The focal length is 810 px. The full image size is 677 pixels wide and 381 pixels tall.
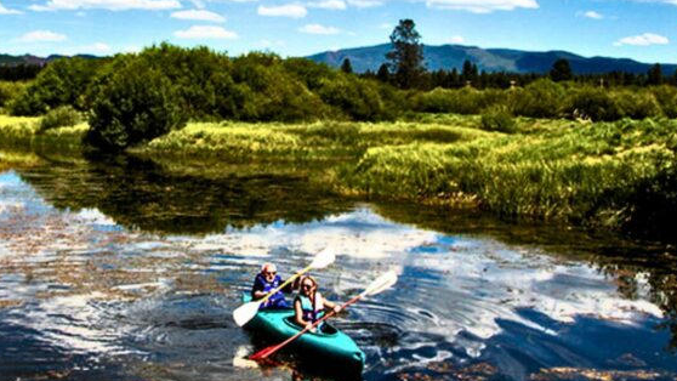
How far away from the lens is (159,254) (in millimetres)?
25539

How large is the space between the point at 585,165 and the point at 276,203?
1407 centimetres

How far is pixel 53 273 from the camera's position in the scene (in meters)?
22.4

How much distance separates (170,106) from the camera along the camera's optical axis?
72.0 meters

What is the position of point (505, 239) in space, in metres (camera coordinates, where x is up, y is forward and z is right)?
(-1.75, 30.12, 6.01)

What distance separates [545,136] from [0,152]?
4182 centimetres

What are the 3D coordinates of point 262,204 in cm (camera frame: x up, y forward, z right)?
(-64, 3769, -357)

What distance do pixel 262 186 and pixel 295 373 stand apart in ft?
95.3

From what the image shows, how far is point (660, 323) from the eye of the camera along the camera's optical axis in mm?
20239

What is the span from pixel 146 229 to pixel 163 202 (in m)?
7.75

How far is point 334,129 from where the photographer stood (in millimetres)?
77222

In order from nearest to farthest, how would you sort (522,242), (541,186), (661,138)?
(522,242), (541,186), (661,138)

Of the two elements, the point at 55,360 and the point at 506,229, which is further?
the point at 506,229

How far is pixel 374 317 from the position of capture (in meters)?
19.6

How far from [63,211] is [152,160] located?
84.7 feet

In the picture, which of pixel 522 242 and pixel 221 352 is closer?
pixel 221 352

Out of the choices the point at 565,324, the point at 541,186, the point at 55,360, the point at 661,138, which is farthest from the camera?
the point at 661,138

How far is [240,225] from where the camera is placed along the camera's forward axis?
31928mm

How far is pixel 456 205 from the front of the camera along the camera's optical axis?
124 feet

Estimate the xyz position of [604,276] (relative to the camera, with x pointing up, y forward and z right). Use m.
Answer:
(-2.51, 25.01, 7.87)

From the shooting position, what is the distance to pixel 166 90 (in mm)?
73288

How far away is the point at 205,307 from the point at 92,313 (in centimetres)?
271

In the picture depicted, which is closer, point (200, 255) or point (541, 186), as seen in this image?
point (200, 255)
